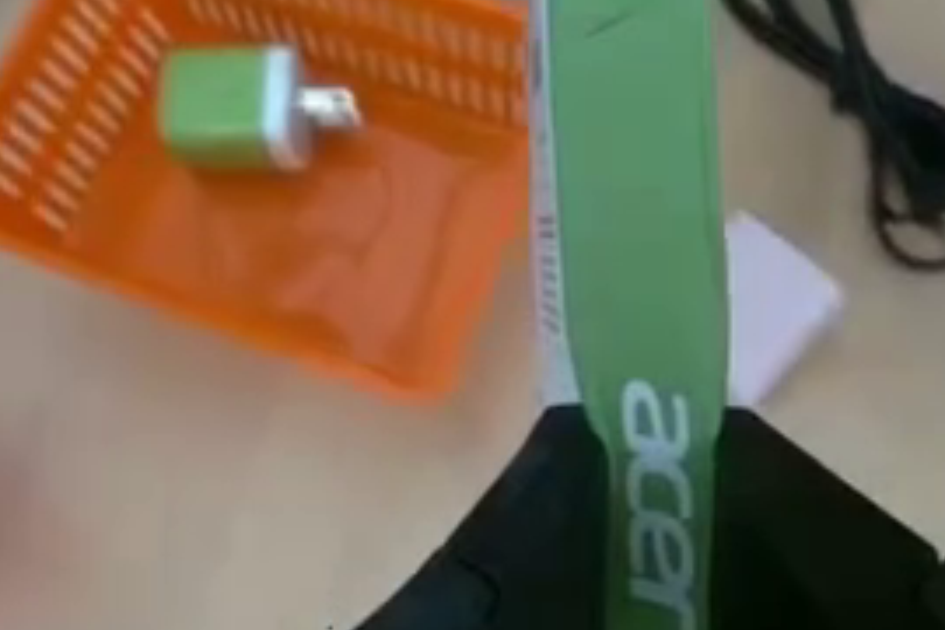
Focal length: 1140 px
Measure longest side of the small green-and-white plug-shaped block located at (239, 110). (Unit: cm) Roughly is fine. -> Roughly 6 centimetres
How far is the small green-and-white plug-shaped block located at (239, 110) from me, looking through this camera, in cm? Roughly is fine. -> Roughly 33 centimetres
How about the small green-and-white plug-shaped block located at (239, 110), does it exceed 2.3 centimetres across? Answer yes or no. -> Yes
